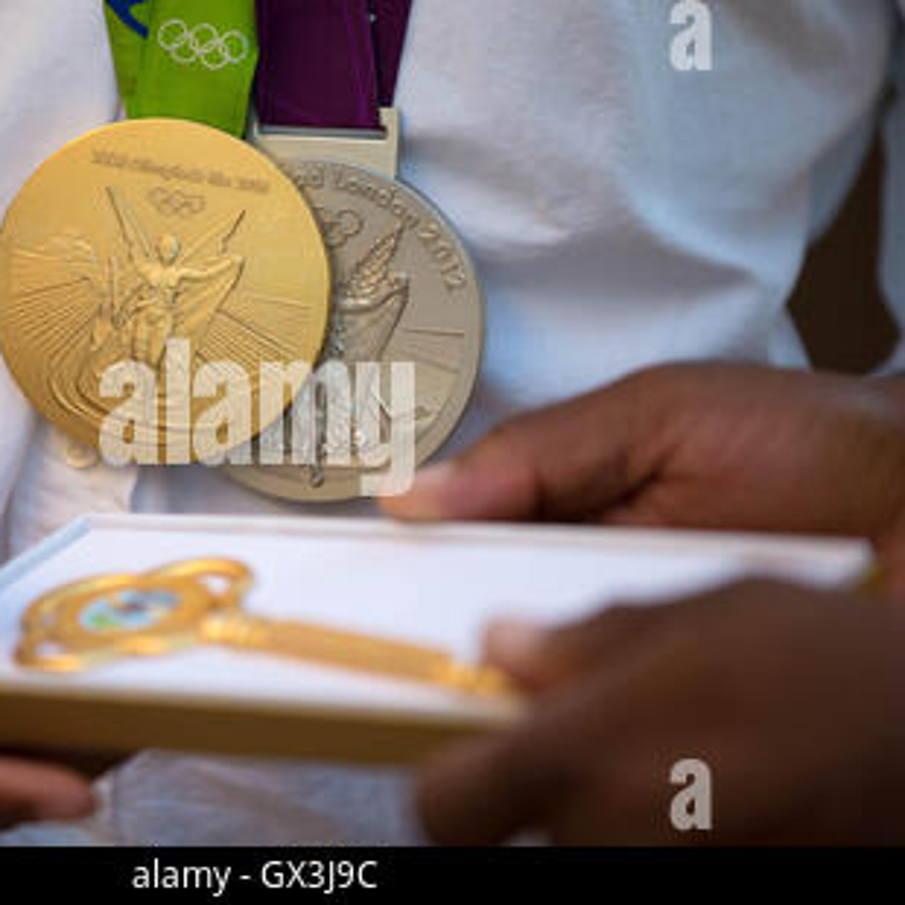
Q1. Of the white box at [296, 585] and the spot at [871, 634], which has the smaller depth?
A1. the spot at [871, 634]

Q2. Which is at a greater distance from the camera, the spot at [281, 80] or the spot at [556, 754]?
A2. the spot at [281, 80]

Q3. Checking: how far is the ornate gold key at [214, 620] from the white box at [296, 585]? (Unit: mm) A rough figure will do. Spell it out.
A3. twenty-nine millimetres

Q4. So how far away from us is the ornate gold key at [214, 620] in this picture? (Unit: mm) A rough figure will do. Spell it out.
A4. three hundred eighty-nine millimetres

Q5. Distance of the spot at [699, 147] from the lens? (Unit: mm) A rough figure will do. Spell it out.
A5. four hundred eighty-two millimetres

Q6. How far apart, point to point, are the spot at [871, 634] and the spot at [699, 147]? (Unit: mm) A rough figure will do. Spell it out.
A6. one hundred eighty-seven millimetres

